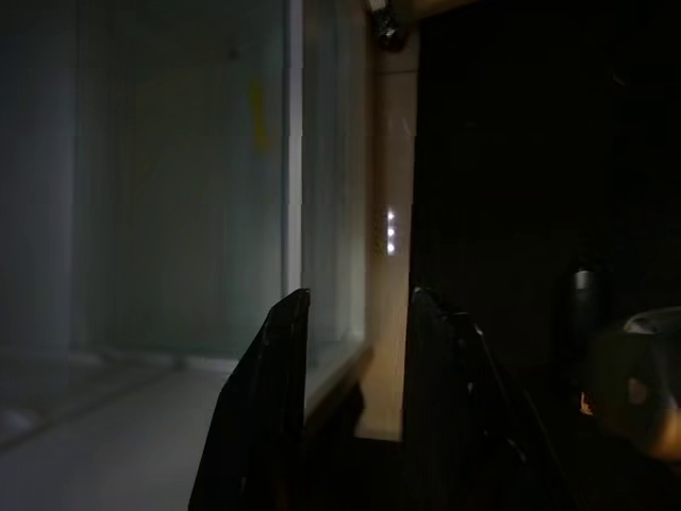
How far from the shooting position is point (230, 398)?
0.069m

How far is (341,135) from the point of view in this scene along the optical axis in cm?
59.1

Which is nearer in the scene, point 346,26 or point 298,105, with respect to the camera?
point 298,105

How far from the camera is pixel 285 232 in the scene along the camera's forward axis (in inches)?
15.92

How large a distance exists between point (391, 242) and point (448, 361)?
0.613 meters

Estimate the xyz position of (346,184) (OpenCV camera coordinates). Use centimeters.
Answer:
(0.4, -9.8, 61.6)

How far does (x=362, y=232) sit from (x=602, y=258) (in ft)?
1.126

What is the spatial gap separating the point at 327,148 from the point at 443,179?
0.212m

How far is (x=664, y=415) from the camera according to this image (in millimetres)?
231

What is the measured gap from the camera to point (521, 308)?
0.631 metres

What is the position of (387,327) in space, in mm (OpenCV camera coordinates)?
(69, 115, 674)

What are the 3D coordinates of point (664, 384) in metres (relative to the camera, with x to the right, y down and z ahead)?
(0.176, 0.072, 0.234)

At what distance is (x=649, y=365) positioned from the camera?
245 millimetres

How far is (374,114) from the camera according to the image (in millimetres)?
691

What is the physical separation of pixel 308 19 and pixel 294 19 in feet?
0.092

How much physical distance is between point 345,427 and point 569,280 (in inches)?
15.96

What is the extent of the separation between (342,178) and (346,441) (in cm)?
41.3

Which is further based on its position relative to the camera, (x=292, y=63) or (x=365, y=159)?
(x=365, y=159)

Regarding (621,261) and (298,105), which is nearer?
(298,105)

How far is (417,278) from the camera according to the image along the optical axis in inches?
26.33

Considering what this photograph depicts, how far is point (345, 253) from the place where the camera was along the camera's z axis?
2.024 ft
